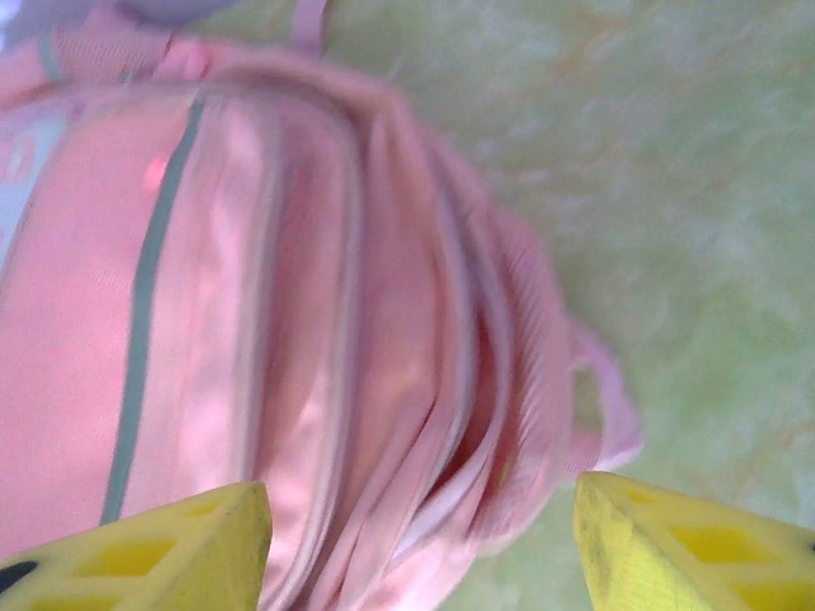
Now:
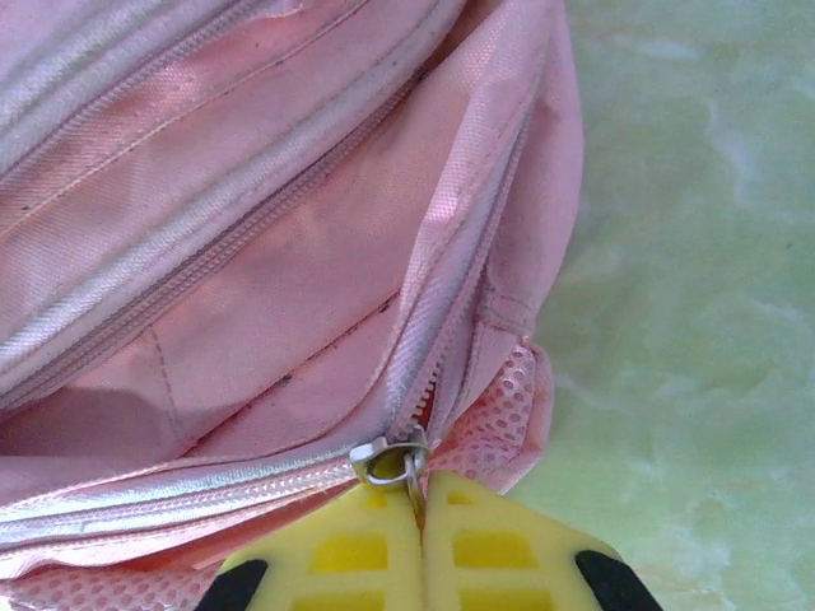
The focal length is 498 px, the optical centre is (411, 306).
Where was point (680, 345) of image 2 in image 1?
hidden
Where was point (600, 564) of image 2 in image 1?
on the gripper
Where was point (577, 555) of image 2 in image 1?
on the gripper
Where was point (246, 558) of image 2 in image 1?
on the gripper
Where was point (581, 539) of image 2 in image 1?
on the gripper
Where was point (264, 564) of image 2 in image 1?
on the gripper
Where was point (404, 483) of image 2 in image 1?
on the gripper
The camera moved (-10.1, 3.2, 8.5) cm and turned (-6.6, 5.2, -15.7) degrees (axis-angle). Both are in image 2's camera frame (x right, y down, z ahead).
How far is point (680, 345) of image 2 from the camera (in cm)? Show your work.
Same point in image 1: hidden, so can't triangulate
Depth ≈ 16.1 cm
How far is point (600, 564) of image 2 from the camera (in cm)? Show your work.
Same point in image 1: it moves with the camera, so can't triangulate
Depth ≈ 6.0 cm
